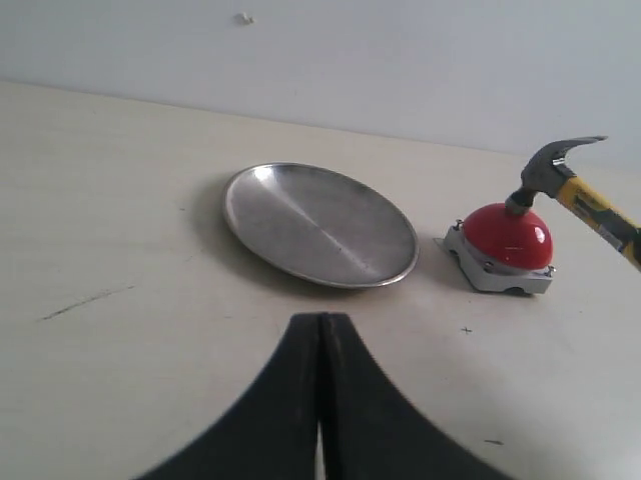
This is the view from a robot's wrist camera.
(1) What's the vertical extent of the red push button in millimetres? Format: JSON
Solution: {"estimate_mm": 68}
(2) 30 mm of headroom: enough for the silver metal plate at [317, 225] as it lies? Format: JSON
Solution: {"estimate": true}
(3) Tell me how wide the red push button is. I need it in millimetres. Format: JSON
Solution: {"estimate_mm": 49}
